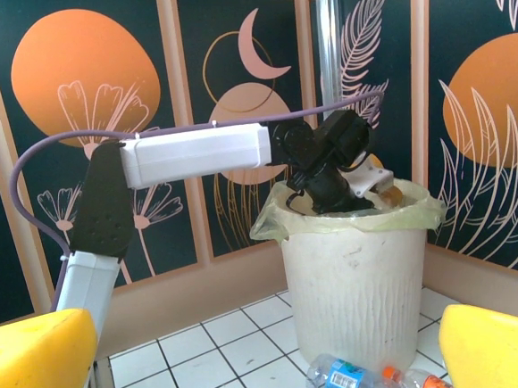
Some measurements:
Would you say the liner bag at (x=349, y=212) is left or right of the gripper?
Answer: right
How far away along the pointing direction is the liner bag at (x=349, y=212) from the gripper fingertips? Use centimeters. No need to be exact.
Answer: 37
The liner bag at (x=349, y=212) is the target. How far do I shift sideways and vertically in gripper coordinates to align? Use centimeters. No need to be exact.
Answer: right: 13 and down: 17
